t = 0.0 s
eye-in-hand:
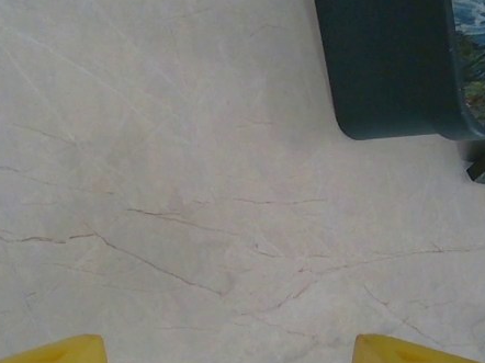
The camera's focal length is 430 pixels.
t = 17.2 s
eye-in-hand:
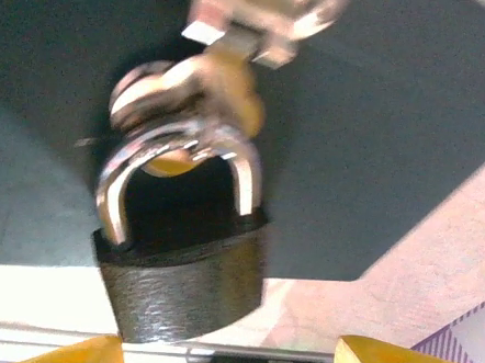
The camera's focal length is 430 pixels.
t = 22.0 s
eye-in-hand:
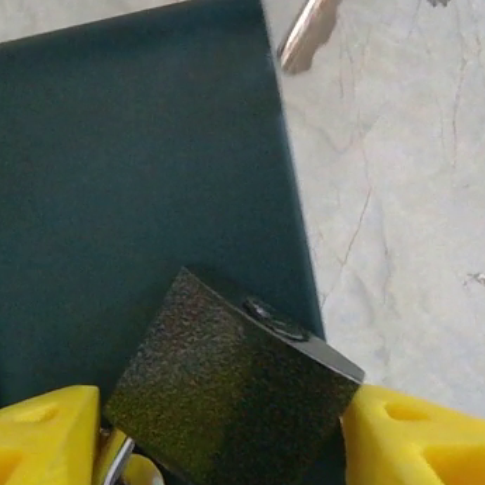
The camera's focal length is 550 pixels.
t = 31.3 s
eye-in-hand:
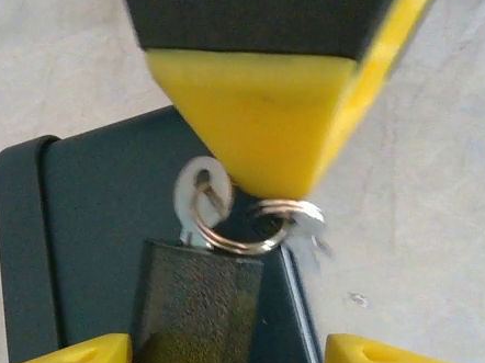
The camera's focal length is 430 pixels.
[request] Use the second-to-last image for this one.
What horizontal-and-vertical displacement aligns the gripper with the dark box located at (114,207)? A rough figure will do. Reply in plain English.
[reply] To point right at the dark box located at (114,207), I need to shift 1 inch to the left and 1 inch up.
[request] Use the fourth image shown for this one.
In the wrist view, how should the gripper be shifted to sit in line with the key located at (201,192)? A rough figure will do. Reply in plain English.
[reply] The end effector points straight at the key located at (201,192) after shifting 0 inches to the left and 1 inch up.
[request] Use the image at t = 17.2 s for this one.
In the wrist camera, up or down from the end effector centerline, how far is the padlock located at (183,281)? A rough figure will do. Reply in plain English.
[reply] For the arm to point straight at the padlock located at (183,281), its up/down shift in the gripper's own frame is 1 inch up.
